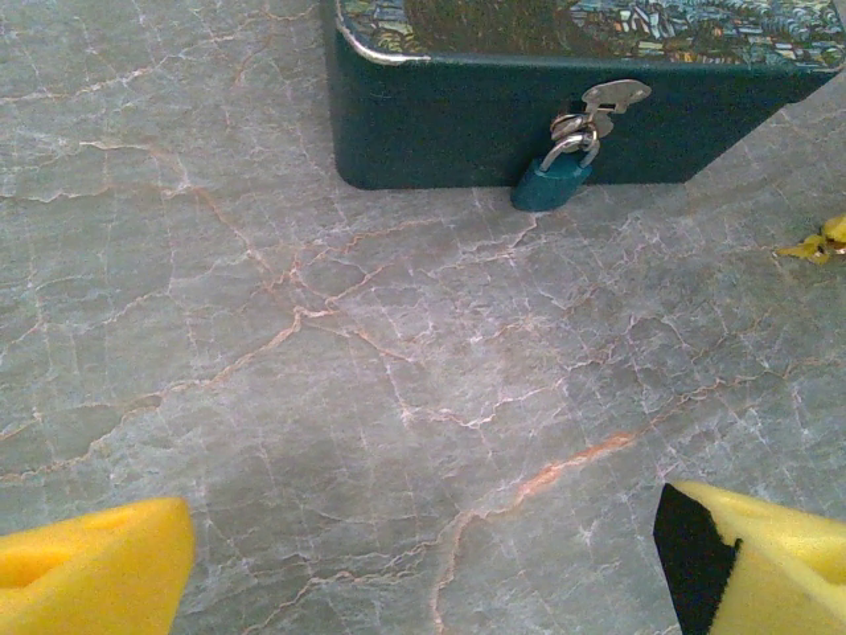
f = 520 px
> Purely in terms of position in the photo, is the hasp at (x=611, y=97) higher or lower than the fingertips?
higher
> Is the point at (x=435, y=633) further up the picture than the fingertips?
no
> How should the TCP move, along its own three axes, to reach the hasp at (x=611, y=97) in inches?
2.3 right, then 2.5 up, then 4.4 forward
